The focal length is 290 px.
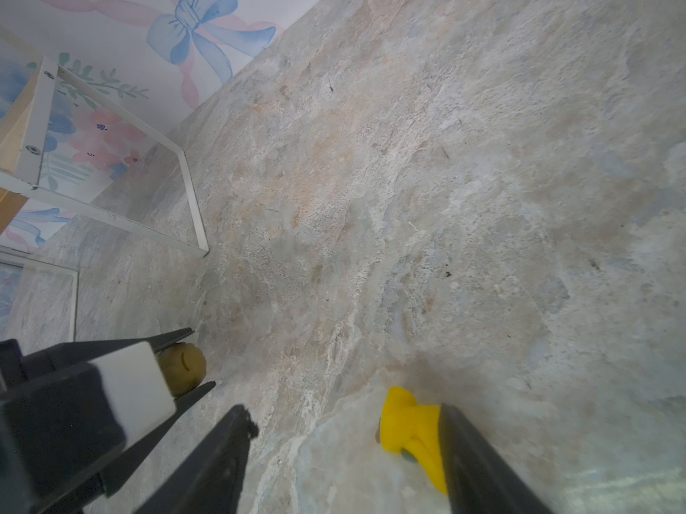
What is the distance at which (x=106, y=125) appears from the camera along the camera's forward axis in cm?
48.7

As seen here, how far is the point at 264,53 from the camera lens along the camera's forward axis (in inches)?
16.15

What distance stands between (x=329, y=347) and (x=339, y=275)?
0.179 ft

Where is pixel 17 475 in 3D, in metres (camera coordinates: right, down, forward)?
(-0.098, 0.062, 0.086)

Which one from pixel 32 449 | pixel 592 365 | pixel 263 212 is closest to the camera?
pixel 32 449

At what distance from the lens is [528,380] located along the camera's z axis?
0.532 feet

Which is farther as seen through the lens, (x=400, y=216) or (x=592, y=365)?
(x=400, y=216)

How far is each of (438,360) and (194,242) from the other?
31.0 centimetres

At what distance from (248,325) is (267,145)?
0.198m

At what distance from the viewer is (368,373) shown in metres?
0.207

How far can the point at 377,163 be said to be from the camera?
25.8 centimetres

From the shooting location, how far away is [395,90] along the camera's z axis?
27.2 cm

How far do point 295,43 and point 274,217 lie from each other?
0.783 feet

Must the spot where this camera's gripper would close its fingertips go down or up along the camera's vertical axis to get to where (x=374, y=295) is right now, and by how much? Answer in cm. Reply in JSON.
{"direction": "up", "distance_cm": 2.2}

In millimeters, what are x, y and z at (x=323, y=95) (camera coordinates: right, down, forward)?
(-22, -169, 321)

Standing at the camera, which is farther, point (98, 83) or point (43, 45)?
point (98, 83)

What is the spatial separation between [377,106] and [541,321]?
0.719 feet

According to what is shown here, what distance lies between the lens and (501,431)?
6.34 inches

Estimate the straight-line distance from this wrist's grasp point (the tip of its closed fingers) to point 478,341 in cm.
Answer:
12.0

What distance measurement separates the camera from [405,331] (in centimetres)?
20.2

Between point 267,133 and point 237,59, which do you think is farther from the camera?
point 237,59

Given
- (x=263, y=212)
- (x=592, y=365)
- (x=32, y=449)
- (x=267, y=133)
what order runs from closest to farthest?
(x=32, y=449)
(x=592, y=365)
(x=263, y=212)
(x=267, y=133)

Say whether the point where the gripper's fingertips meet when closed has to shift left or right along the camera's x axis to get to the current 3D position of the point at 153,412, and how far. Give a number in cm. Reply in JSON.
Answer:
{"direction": "left", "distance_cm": 6.9}

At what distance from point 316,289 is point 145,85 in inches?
17.60

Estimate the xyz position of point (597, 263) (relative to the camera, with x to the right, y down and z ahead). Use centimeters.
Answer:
(14.3, 0.3, 16.2)

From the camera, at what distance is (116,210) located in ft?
1.614

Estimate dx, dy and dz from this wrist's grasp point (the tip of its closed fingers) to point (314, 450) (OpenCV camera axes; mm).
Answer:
(-20, 81, 115)
